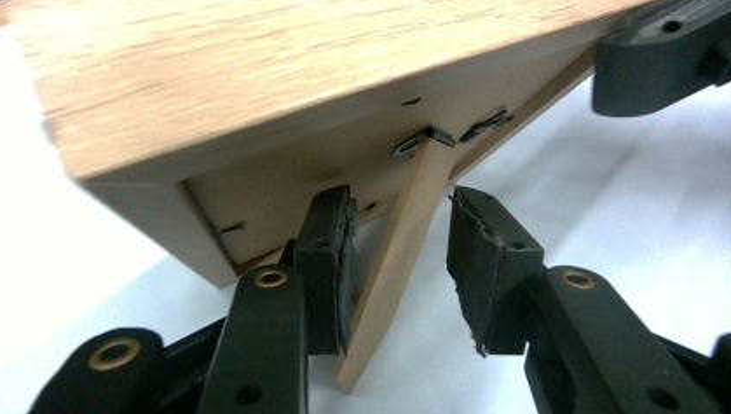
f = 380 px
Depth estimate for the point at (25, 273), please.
15.2 centimetres
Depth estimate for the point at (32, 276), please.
15.1 centimetres
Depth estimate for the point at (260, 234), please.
10.6 centimetres
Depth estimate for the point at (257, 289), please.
6.5 centimetres
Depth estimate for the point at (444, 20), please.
6.4 centimetres
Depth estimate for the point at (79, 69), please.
4.5 centimetres
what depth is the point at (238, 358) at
5.1 centimetres
